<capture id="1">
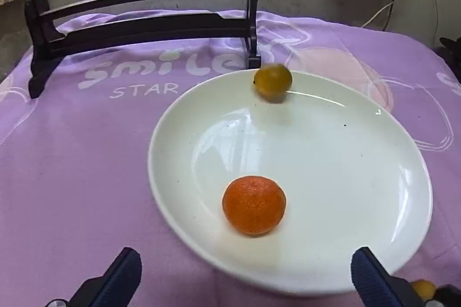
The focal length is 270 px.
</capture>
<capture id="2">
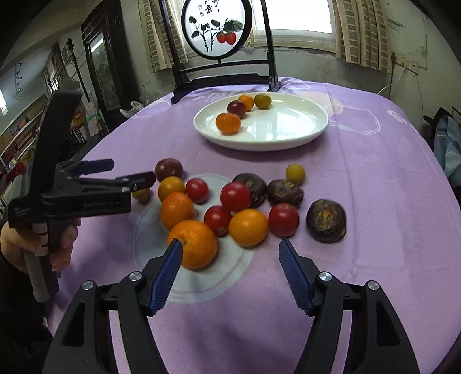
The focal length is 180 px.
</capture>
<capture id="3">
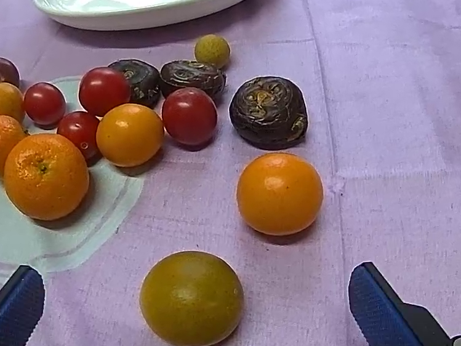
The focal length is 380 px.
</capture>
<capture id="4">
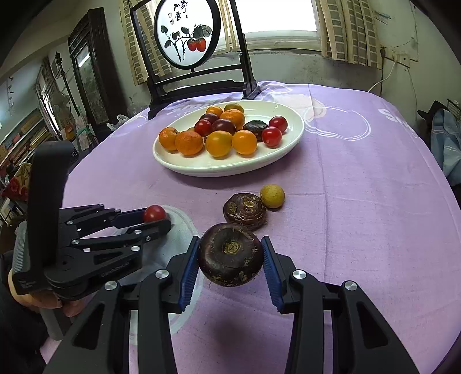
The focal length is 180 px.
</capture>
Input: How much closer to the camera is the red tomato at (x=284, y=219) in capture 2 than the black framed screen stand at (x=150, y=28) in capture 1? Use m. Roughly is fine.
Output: 0.19 m
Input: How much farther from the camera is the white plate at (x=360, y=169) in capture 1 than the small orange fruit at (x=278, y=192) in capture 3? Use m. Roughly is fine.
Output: 0.10 m
